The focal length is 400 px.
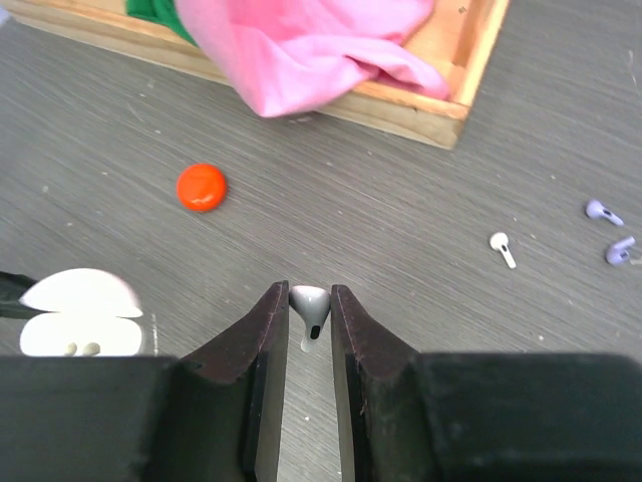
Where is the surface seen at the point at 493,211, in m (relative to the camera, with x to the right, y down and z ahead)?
(0.167, -0.032, 0.370)

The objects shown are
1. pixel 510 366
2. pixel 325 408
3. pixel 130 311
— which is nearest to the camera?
pixel 510 366

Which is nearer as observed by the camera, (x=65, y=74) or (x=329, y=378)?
(x=329, y=378)

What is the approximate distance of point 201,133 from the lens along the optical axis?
428 mm

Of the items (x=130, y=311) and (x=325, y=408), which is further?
(x=325, y=408)

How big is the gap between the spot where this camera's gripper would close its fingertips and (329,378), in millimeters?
217

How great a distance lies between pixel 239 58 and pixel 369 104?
0.133m

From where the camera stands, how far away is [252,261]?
0.381 metres

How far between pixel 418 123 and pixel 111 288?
0.301 meters

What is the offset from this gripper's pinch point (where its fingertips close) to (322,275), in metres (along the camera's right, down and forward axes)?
(0.009, 0.010, 0.220)

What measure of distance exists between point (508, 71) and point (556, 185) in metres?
0.133

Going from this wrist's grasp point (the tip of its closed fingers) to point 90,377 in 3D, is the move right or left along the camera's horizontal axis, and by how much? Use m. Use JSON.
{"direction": "left", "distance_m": 0.017}

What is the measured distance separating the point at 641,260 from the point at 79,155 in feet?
1.872

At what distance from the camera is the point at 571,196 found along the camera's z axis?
0.366 m

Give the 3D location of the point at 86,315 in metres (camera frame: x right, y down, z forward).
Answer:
(-0.101, 0.031, 0.173)

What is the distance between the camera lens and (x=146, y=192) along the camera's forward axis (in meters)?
0.414

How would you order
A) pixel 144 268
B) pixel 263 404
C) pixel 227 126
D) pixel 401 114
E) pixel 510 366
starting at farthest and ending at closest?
pixel 227 126 > pixel 144 268 > pixel 401 114 > pixel 263 404 > pixel 510 366

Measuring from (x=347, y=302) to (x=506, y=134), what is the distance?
0.349 metres

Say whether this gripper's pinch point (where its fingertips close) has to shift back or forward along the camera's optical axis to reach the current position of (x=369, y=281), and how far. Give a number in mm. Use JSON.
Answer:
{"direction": "forward", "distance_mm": 214}

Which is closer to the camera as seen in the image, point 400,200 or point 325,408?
point 325,408

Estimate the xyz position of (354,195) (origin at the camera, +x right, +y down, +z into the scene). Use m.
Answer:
(0.038, -0.049, 0.389)

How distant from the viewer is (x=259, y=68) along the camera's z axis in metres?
0.341

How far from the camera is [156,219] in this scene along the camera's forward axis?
40.4cm

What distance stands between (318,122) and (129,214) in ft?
0.721

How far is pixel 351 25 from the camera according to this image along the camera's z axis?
1.240 feet

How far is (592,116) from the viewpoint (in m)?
0.386

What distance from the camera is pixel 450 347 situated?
34.0 centimetres
